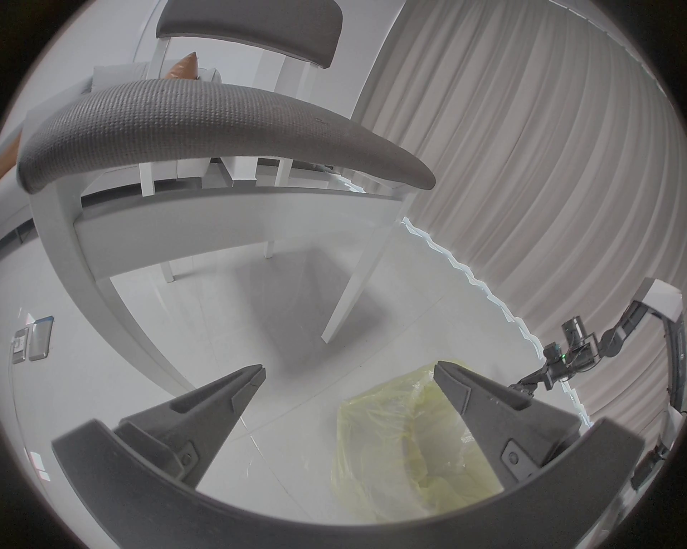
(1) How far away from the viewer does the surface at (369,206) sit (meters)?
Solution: 0.201 m or so.
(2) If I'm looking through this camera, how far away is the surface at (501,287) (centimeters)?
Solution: The camera is 105.2 cm from the surface at (501,287).
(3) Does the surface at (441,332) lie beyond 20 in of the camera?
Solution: Yes.
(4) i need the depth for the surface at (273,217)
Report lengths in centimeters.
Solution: Around 13.0 cm.
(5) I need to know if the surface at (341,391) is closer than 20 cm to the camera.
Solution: No.
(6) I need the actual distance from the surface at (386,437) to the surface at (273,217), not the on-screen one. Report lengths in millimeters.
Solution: It comes to 242 mm.
